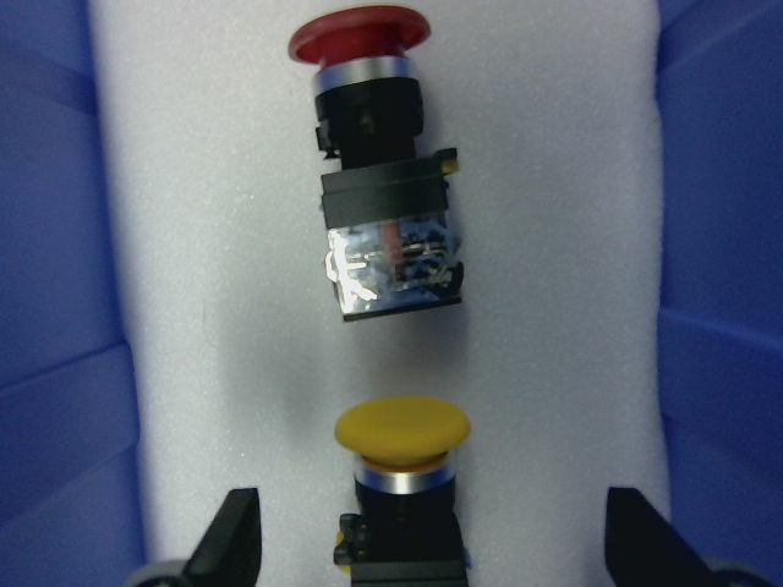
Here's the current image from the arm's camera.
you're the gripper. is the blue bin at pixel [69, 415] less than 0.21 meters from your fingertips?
Yes
